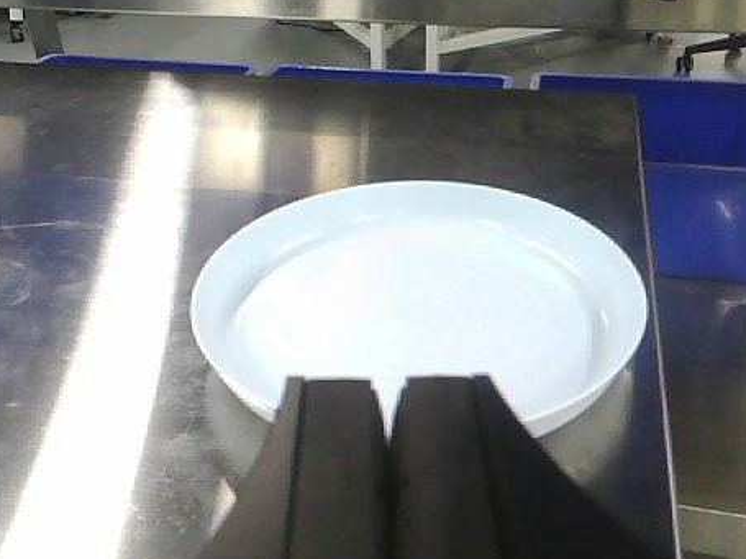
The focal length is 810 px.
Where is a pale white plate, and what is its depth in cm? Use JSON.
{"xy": [386, 282], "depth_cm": 37.1}
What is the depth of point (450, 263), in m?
0.38
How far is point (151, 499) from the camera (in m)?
0.27
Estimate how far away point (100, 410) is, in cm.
30.7
